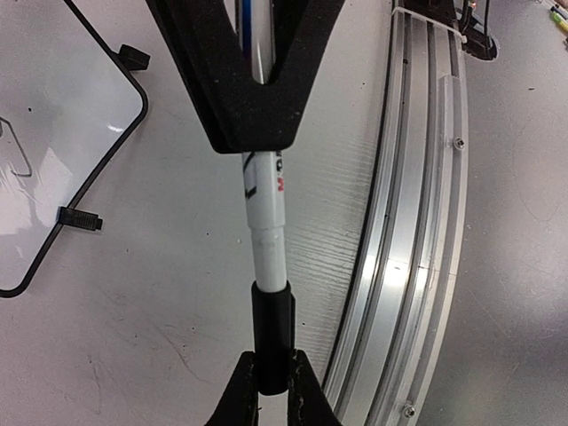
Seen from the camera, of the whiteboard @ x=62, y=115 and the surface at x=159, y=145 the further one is the surface at x=159, y=145.
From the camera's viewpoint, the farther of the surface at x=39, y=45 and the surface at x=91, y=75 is the surface at x=91, y=75.
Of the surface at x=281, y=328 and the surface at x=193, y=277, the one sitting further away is the surface at x=193, y=277.
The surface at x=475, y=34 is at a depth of 0.292 metres.
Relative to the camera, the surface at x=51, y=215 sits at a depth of 0.184 metres.
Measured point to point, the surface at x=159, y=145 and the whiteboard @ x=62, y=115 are 0.089 metres apart.
